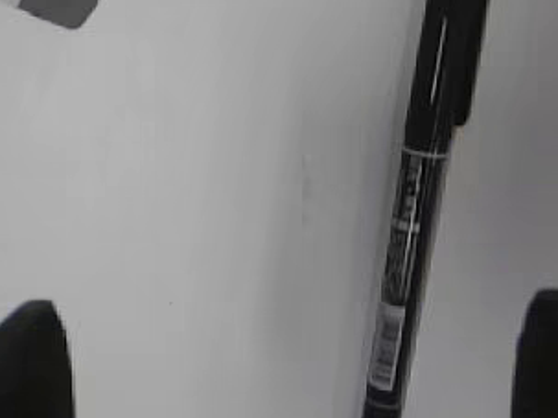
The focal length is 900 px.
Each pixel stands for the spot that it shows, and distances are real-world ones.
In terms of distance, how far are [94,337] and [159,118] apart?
57mm

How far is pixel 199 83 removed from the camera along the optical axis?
0.208 metres

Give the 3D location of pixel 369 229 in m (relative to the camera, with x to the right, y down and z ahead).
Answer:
(0.022, 0.005, 0.215)

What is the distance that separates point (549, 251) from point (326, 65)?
0.228 feet

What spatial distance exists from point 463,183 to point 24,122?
10.3 cm

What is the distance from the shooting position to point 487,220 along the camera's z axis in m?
0.214

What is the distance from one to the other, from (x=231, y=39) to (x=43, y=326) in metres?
0.110

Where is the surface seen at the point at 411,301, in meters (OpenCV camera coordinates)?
(0.031, 0.021, 0.211)

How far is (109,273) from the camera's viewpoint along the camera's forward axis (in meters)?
0.220

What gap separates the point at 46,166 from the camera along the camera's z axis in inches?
8.43

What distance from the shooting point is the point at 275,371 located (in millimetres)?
225

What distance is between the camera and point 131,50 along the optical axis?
207 mm

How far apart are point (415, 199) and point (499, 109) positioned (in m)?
0.029

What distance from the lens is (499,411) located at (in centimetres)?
22.6

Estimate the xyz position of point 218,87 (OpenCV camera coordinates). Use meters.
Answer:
(-0.014, -0.028, 0.208)

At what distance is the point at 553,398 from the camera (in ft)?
0.348

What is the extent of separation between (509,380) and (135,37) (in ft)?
0.401

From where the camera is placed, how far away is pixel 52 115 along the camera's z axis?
21.1 centimetres
